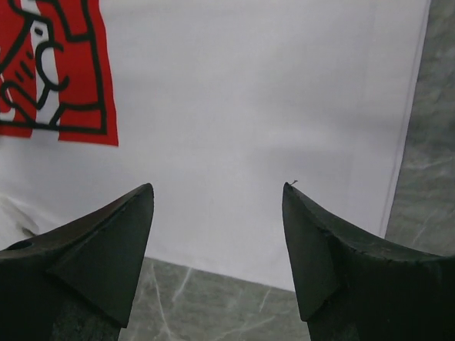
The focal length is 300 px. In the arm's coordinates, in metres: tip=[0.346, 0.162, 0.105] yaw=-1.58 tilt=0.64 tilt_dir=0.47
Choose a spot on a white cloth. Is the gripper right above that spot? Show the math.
White cloth: at (257, 81)
Spot straight below the gripper: (259, 143)
Gap right in the image ≈ -0.002 m
Gap up in the image ≈ 0.046 m
Image right, in the arm's axes = (cos(yaw), sin(yaw)) = (cos(-1.58), sin(-1.58)) = (-0.009, -1.000)
Image up, in the arm's axes = (-sin(yaw), cos(yaw)) = (1.000, -0.009)
Move = gap right × image right + gap up × image up = -0.002 × (-0.009, -1.000) + 0.046 × (1.000, -0.009) = (0.046, 0.002) m
New position = tip + move = (0.346, 0.162) + (0.046, 0.002) = (0.392, 0.164) m
Length of the move = √(0.046² + 0.002²) = 0.046 m
Lined up (within 0.02 m)? 0.046 ≥ 0.02, so no
